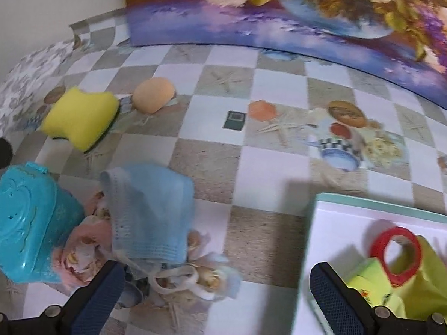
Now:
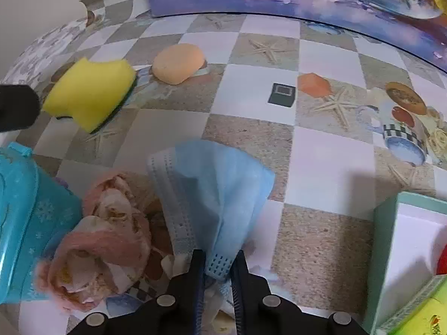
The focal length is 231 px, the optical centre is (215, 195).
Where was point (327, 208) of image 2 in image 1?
[265, 207]
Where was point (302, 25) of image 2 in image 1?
[260, 54]
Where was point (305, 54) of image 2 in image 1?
[258, 83]
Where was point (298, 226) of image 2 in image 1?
[242, 222]
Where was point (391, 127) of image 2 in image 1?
[328, 141]
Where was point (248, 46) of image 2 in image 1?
[210, 77]
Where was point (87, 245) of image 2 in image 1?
[91, 235]
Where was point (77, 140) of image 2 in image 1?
[72, 158]
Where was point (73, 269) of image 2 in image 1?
[79, 254]
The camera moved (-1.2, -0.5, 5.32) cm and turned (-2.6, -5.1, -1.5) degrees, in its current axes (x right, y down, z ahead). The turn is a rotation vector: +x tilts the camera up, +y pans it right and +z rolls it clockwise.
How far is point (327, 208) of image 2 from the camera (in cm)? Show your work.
In image 1: (265, 207)
Lens distortion: too large to triangulate
Depth: about 13.6 cm
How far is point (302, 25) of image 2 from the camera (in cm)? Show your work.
In image 1: (260, 54)
Lens distortion: too large to triangulate
Depth: about 20.3 cm
